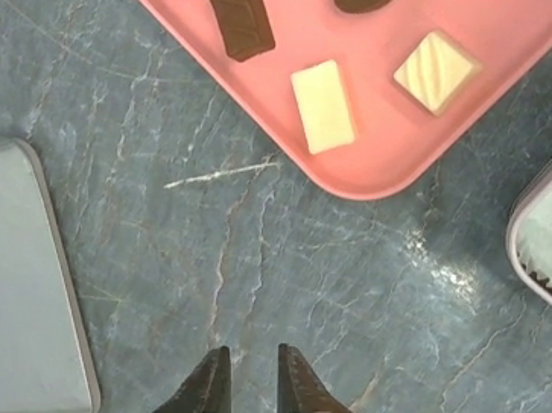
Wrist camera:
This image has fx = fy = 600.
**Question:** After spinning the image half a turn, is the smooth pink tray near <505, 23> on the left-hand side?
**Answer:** yes

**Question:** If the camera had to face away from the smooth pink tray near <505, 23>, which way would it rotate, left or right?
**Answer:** left

